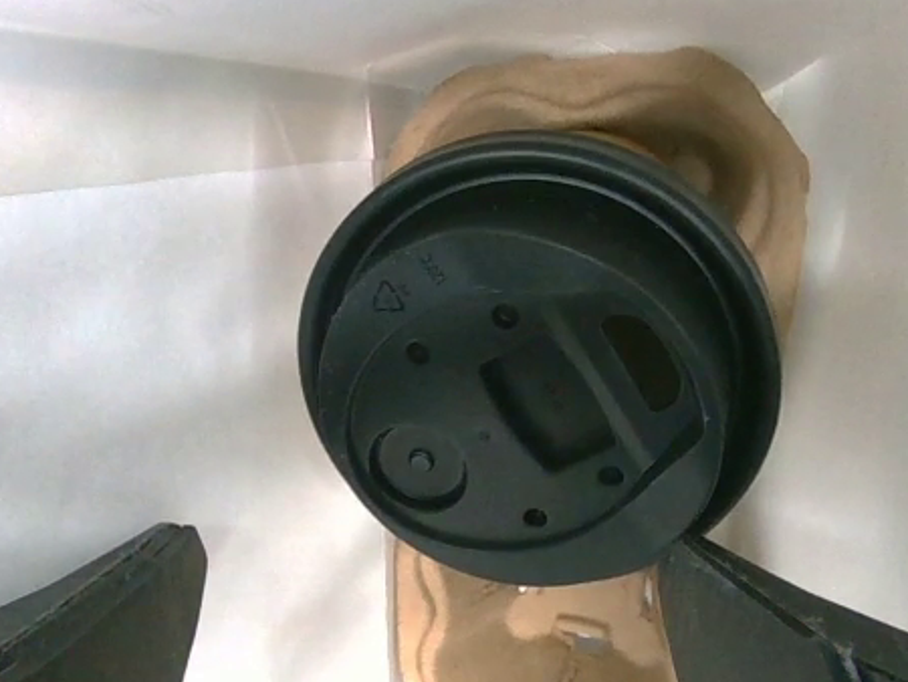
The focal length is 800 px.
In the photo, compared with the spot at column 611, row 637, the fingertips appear higher.
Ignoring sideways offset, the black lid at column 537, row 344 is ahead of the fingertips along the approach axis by 0.9cm.
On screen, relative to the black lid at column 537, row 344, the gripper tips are lower.
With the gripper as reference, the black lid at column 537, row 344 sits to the right.
